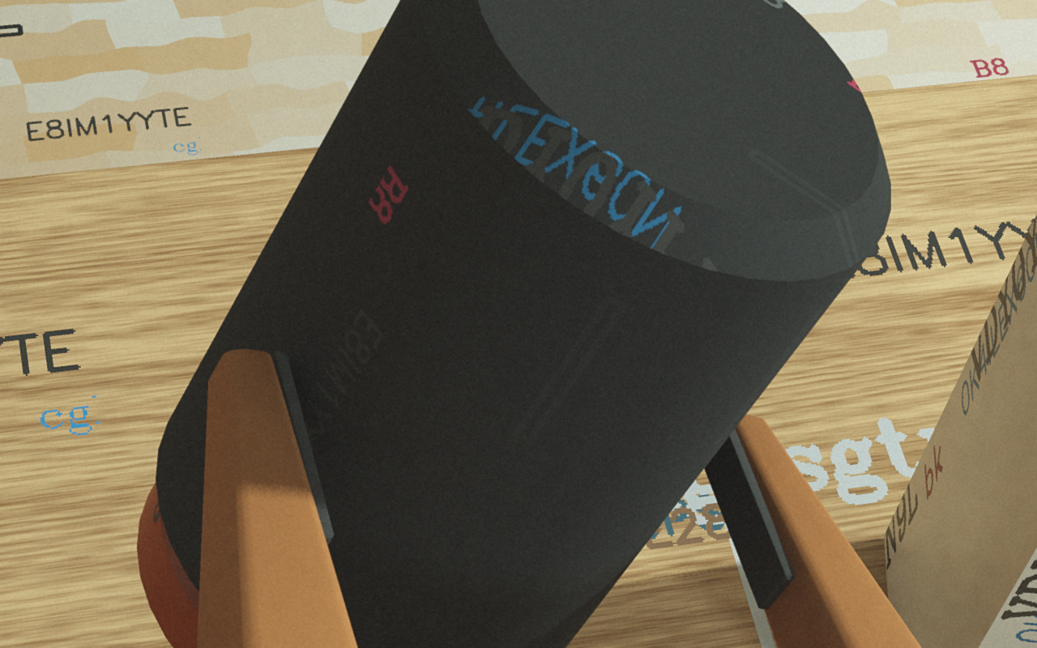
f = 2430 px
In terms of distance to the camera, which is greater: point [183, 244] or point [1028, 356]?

Point [183, 244]

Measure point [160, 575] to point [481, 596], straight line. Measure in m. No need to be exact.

About 0.06 m

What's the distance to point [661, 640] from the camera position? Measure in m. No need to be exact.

About 0.58 m

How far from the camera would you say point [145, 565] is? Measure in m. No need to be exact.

About 0.42 m

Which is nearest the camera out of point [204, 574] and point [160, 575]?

Point [204, 574]

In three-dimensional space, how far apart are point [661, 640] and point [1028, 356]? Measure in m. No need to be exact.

About 0.13 m

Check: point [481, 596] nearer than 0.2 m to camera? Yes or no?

No

